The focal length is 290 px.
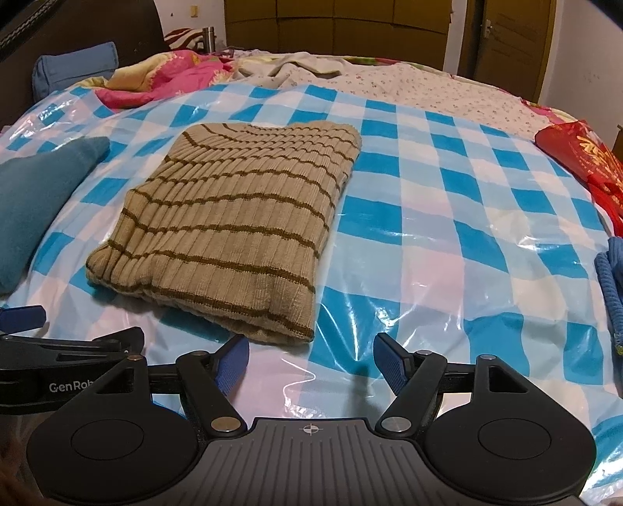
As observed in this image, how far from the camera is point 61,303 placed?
0.182m

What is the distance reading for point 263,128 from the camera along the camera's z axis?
31.0 cm

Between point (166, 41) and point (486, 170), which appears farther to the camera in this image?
point (166, 41)

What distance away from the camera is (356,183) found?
28.7 cm

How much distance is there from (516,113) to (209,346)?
2.924 ft

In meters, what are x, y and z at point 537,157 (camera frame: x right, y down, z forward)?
(0.380, -0.191, 0.355)

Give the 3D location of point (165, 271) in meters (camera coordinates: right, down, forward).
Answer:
(-0.095, 0.001, 0.174)

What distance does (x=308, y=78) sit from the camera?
1.979ft

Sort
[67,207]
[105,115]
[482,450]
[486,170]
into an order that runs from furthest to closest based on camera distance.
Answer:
[105,115], [486,170], [67,207], [482,450]

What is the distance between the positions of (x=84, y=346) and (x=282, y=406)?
0.112 metres

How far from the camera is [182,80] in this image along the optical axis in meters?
0.601

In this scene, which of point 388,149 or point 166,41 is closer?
point 388,149

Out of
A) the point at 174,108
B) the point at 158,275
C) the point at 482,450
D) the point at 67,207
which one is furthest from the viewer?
the point at 174,108

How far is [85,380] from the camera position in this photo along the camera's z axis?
8.7 cm

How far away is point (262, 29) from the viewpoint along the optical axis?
1.566m

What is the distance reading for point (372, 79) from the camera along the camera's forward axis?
0.540m

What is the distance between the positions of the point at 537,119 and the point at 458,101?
1.008 ft

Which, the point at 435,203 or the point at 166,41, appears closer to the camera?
the point at 435,203

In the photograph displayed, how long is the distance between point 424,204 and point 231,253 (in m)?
0.197

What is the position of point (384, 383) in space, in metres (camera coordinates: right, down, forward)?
(0.045, 0.069, 0.166)

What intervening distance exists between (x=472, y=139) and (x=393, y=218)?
0.295m

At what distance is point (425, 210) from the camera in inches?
10.49

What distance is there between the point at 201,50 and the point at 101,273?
1.532 meters
